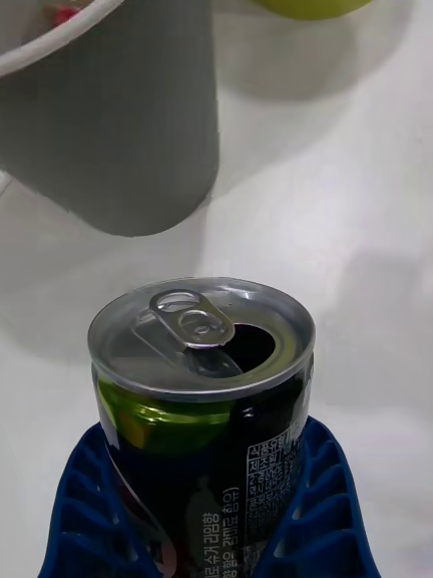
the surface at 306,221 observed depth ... 347 mm
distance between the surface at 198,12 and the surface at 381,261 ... 230 mm
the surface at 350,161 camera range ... 353 mm
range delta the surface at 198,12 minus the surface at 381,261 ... -136 mm
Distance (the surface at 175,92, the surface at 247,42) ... 234 mm
